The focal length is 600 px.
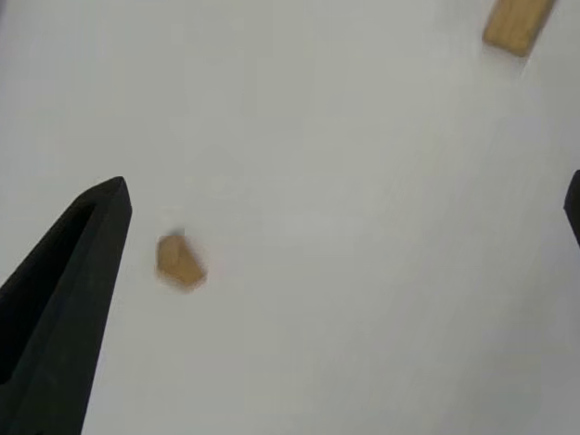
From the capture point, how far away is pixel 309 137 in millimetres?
451

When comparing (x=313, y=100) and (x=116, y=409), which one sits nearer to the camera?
(x=313, y=100)

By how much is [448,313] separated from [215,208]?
0.651 feet

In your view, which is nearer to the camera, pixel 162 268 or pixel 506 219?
pixel 506 219

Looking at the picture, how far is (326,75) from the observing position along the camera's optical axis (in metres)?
0.441

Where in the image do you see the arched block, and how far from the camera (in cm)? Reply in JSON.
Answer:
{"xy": [525, 1], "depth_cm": 36.0}

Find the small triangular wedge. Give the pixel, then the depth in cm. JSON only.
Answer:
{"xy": [180, 260], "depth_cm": 49.5}

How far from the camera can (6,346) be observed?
8.6cm

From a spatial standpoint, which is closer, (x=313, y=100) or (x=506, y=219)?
(x=506, y=219)

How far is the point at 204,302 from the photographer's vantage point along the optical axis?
49.9 centimetres

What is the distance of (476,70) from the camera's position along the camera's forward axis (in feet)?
1.339

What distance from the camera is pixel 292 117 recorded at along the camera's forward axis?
0.453 meters

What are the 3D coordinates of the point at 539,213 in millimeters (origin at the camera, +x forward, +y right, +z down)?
(408, 173, -2)

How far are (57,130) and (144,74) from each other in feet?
0.320

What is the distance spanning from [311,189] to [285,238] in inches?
1.75

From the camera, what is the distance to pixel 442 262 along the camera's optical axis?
0.434 m

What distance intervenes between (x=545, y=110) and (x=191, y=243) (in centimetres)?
28.6

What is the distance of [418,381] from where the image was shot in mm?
452

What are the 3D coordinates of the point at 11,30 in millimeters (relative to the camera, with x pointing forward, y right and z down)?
(519, -237, -160)
